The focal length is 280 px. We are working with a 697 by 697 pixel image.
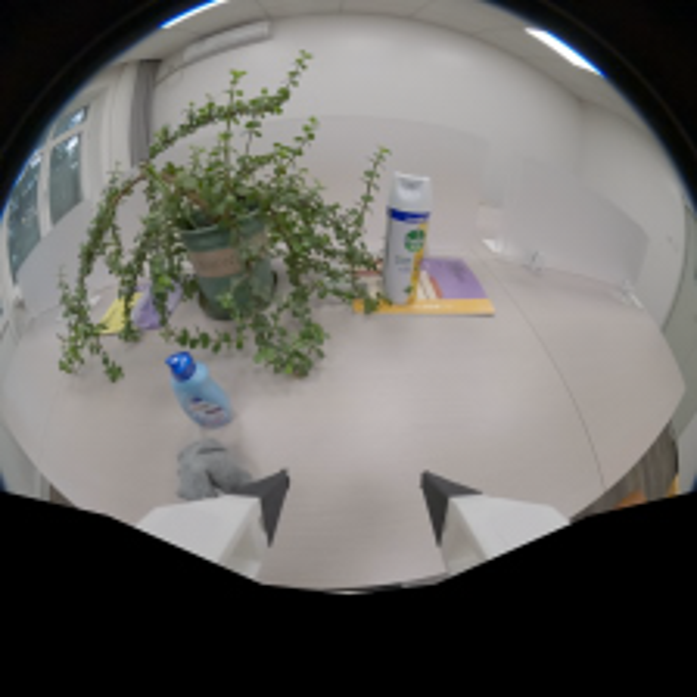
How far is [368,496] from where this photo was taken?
245 millimetres

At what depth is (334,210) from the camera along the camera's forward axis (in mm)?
348

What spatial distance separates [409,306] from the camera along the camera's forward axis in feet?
1.454

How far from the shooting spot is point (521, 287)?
20.22 inches

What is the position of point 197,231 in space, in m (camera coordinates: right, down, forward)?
(-0.206, -0.162, 0.303)

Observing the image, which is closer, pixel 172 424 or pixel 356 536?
pixel 356 536

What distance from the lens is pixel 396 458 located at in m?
0.273

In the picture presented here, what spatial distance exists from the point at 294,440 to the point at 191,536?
0.231 m

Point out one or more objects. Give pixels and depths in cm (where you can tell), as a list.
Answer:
- spray can (406, 234): 35.2 cm
- plant (234, 256)
- bottle (200, 390): 24.4 cm
- purple book (455, 281): 49.5 cm

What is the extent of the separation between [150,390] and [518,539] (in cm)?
44.1

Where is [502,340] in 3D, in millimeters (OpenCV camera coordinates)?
(253, -16, 397)

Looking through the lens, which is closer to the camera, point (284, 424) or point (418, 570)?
point (418, 570)

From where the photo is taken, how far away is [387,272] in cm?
41.3

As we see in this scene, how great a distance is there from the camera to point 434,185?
1.510ft

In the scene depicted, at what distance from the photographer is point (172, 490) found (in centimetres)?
23.1

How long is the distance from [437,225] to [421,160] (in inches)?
6.05

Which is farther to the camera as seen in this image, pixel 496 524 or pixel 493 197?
pixel 493 197

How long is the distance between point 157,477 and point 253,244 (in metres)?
0.339
